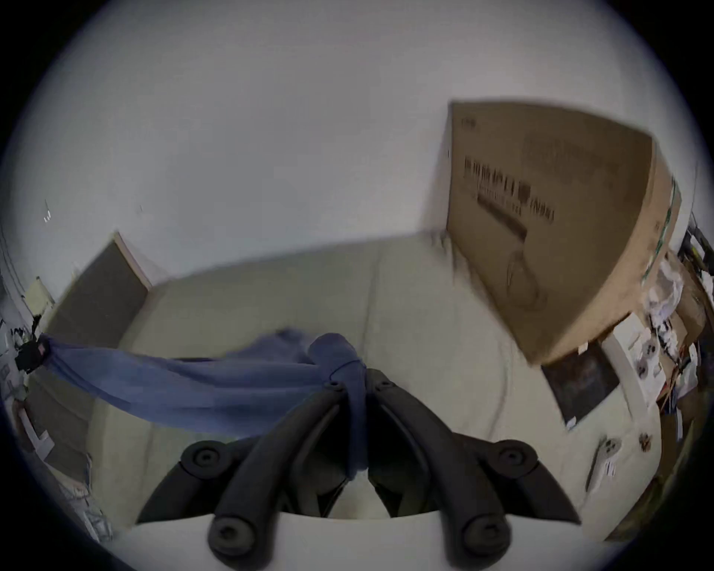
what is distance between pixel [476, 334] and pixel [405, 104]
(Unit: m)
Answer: around 0.664 m
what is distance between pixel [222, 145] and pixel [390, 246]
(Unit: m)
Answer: around 0.668 m
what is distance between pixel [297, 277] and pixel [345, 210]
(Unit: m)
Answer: around 0.285 m
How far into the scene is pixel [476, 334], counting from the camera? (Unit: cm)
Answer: around 42.0 cm
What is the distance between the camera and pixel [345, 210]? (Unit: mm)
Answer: around 705 mm
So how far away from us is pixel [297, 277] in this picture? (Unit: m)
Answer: around 0.642 m
